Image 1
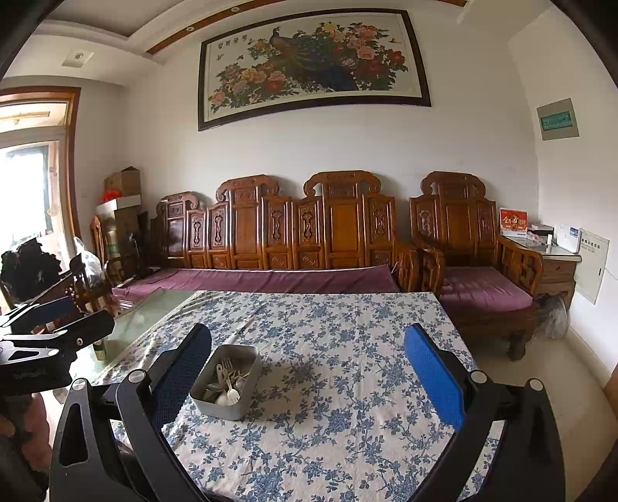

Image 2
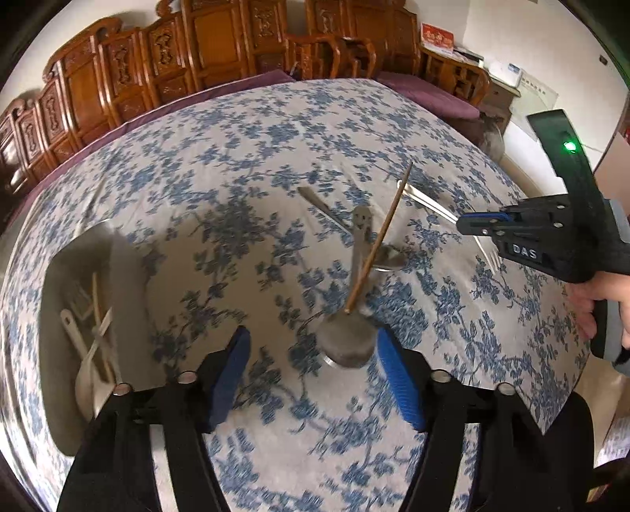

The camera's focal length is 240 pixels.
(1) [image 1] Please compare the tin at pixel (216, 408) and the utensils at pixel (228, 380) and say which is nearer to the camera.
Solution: The tin
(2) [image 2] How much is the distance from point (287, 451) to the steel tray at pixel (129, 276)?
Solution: ~192 millimeters
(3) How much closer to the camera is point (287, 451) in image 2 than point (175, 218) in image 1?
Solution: 1709 millimeters
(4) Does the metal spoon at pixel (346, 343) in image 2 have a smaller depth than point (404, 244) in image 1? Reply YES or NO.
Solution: YES
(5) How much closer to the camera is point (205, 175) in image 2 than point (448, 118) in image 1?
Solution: 986 millimeters
